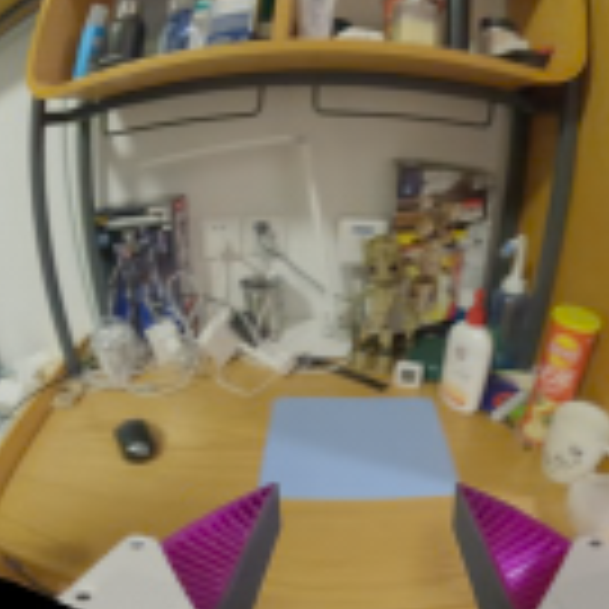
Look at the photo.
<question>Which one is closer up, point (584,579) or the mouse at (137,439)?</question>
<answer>Point (584,579).</answer>
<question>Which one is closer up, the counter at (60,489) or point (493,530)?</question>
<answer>Point (493,530).</answer>
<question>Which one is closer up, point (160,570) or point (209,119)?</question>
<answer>Point (160,570).</answer>
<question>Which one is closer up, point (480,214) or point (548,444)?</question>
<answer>Point (548,444).</answer>
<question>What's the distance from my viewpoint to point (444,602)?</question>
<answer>30.4 centimetres.</answer>
